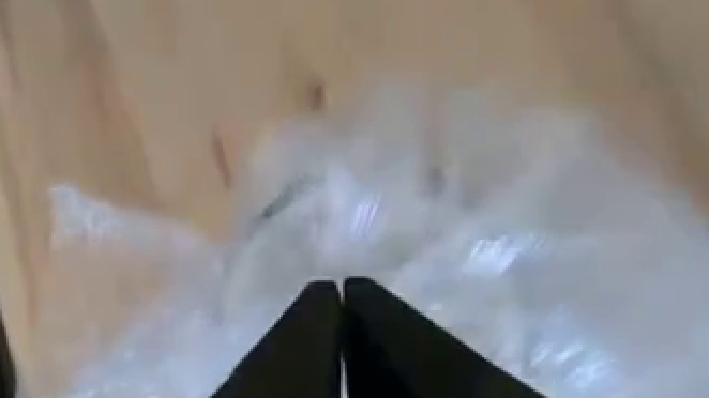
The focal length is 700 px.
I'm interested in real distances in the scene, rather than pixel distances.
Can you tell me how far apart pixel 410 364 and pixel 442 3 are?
26.7 centimetres

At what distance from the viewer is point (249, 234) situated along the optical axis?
1.021 feet

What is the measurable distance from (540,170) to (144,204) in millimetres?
178

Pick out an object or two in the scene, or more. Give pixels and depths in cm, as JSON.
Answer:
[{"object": "wrap", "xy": [517, 285], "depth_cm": 28.7}]

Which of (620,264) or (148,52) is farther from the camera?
(148,52)

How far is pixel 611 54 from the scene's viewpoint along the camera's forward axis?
303 millimetres

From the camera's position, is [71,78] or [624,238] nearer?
[624,238]

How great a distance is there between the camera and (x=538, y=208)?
29.2 centimetres

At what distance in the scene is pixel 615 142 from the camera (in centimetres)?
29.4

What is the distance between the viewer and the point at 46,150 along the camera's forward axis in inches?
13.43

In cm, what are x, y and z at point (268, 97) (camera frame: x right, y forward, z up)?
(-4.1, 32.5, 4.8)

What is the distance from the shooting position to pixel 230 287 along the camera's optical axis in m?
0.307

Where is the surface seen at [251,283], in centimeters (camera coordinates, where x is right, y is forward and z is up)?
(-4.6, 30.5, -3.7)

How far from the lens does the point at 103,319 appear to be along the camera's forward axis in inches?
12.36

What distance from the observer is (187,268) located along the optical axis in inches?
12.30

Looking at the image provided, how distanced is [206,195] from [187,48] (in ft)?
0.254

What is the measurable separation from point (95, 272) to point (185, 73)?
0.106m

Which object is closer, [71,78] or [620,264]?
[620,264]
